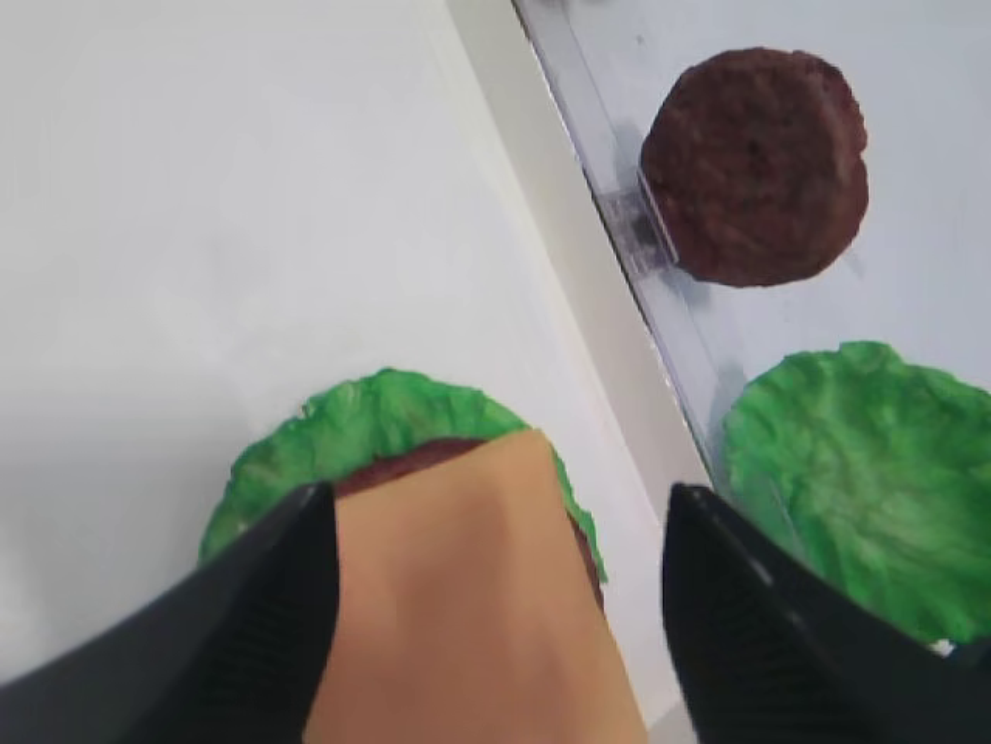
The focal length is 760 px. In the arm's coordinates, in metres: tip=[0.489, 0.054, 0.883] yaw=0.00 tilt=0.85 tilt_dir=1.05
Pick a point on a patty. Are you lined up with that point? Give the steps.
Patty: pixel (754, 174)
Spot straight below the gripper: (367, 543)
Error right in the image ~ 0.143 m
Error up in the image ~ 0.135 m
Image right, in the arm's axes = (cos(yaw), sin(yaw)) = (cos(0.00), sin(0.00)) = (1.000, 0.000)
Image up, in the arm's axes = (-sin(yaw), cos(yaw)) = (0.000, 1.000)
Move = error right * image right + error up * image up = 0.143 * (1.000, 0.000) + 0.135 * (0.000, 1.000) = (0.143, 0.135) m
Target = tip + move = (0.489, 0.054) + (0.143, 0.135) = (0.632, 0.189) m
Length of the move = sqrt(0.143**2 + 0.135**2) = 0.197 m
Lined up (within 0.02 m)? 0.197 >= 0.02, so no
